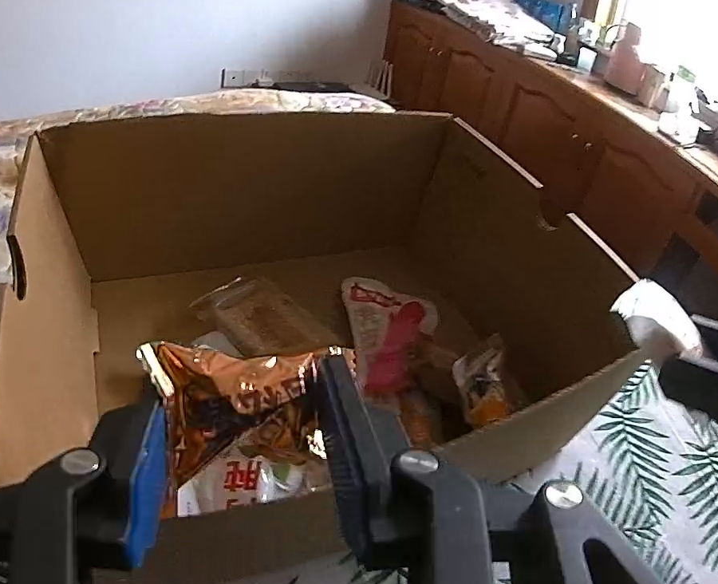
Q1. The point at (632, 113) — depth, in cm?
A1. 121.8 cm

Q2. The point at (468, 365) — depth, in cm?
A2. 27.1 cm

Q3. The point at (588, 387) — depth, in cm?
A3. 19.4 cm

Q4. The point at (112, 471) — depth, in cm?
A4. 7.4 cm

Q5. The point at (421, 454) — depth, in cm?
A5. 8.7 cm

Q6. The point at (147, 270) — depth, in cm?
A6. 33.6 cm

